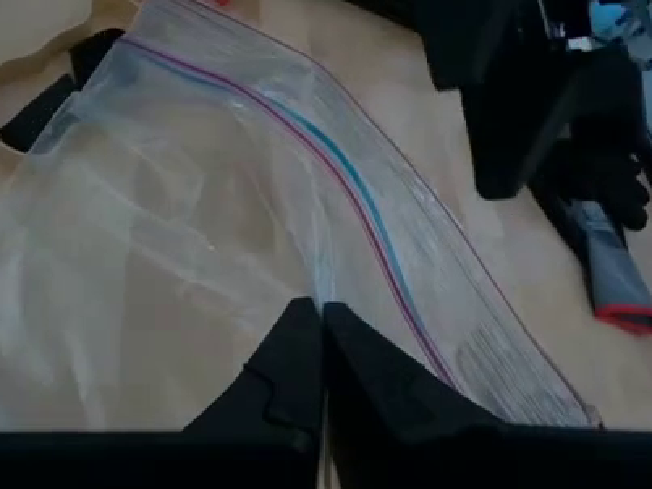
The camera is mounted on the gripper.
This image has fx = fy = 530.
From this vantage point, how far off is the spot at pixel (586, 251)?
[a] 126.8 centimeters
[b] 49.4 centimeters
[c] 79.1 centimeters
b
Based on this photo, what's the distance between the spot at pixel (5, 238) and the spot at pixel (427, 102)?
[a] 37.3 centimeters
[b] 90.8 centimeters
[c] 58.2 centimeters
a
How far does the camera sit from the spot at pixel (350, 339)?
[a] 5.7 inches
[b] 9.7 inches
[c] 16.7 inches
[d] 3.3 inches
d
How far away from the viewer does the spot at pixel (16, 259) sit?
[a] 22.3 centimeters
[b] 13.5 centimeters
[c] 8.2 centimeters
a
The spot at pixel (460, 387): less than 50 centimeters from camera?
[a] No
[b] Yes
b
